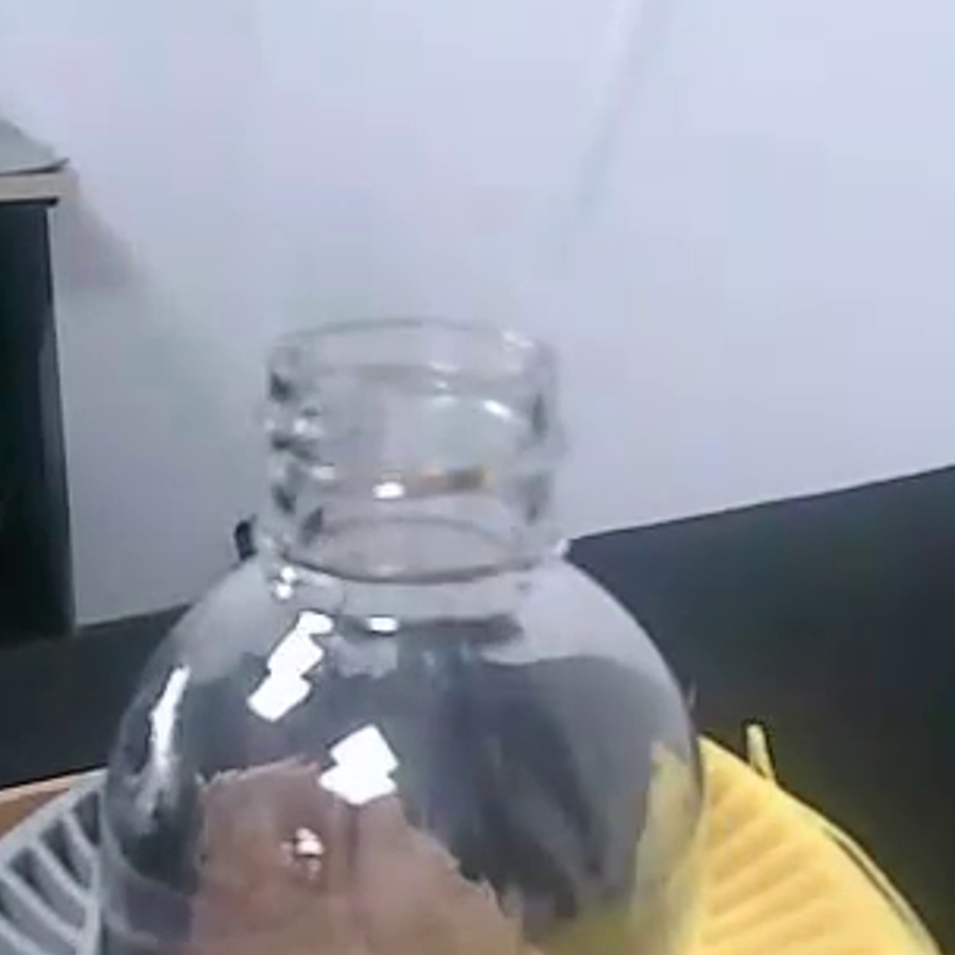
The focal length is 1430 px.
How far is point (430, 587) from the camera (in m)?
0.10
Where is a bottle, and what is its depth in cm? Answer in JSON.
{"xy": [405, 792], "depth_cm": 9.3}
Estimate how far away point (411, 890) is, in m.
0.09
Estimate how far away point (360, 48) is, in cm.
145.0
